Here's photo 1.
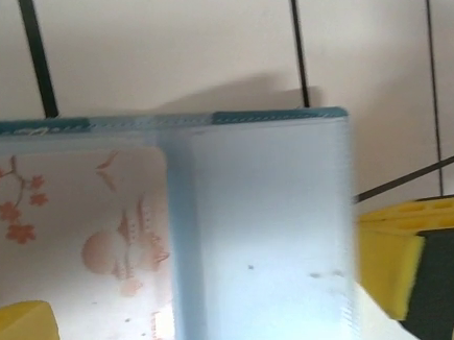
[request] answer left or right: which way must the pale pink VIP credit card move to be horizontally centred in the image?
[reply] right
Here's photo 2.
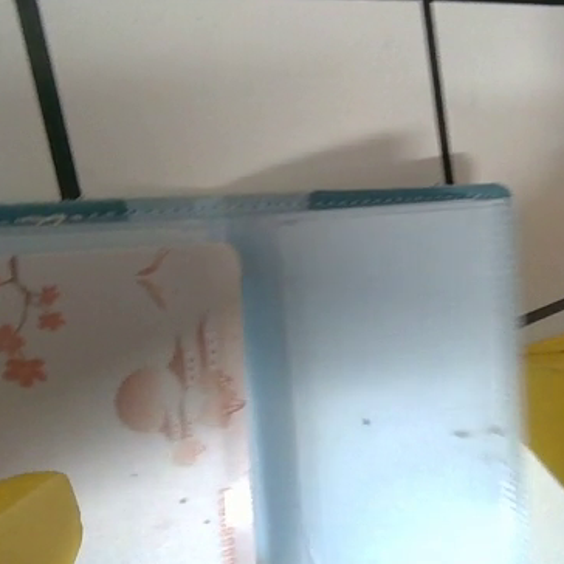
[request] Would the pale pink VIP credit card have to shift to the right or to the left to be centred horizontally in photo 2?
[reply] right
